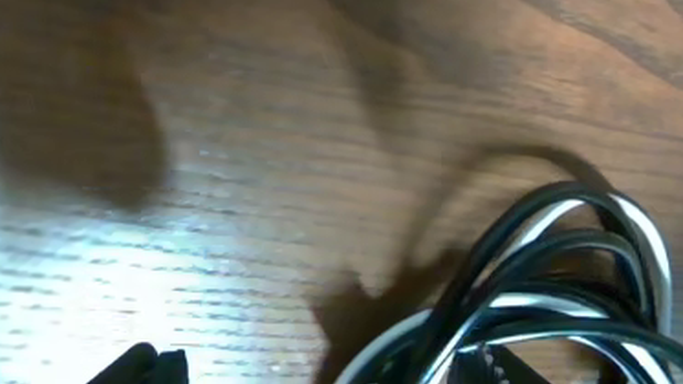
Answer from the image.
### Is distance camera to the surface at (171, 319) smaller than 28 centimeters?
yes

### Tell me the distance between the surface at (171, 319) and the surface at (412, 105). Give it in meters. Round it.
0.07 meters

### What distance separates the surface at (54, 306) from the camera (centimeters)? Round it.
12 centimeters

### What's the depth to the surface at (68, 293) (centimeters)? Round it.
12 centimeters

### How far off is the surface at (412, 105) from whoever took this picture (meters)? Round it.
0.13 meters

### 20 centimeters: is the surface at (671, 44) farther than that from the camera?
no

